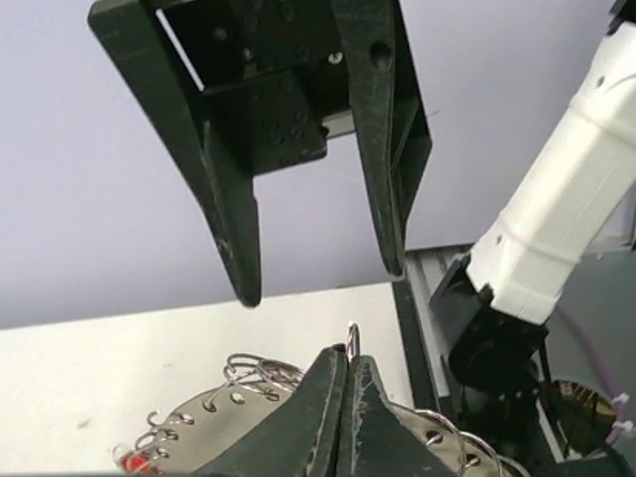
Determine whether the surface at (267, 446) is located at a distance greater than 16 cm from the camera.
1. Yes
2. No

2

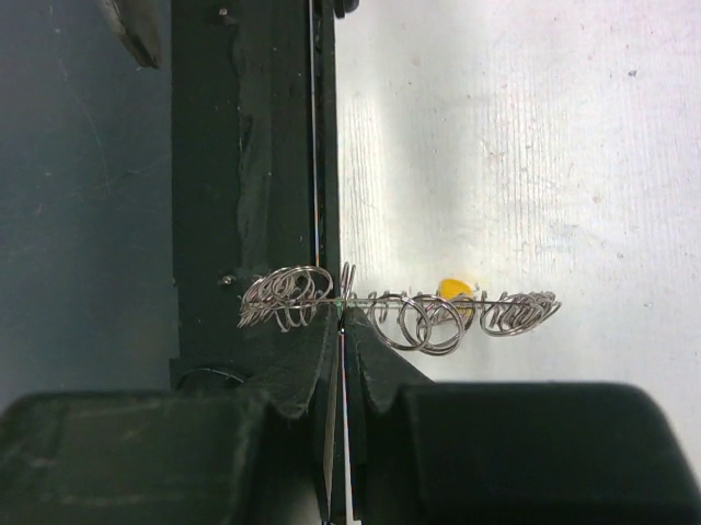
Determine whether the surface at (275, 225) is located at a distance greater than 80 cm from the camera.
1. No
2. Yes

1

